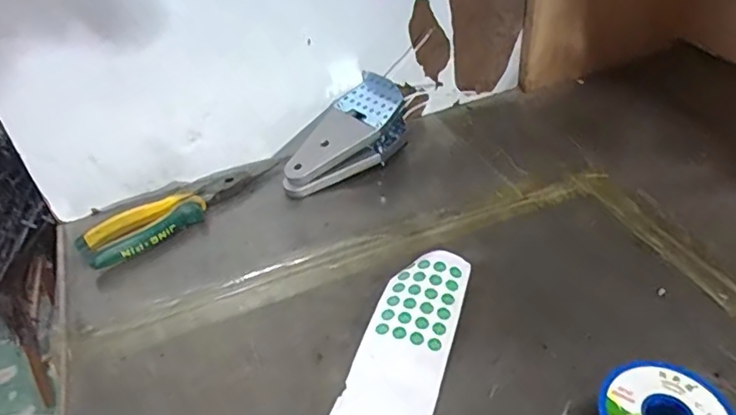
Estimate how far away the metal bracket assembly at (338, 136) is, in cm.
57.6
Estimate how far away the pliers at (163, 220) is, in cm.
54.0
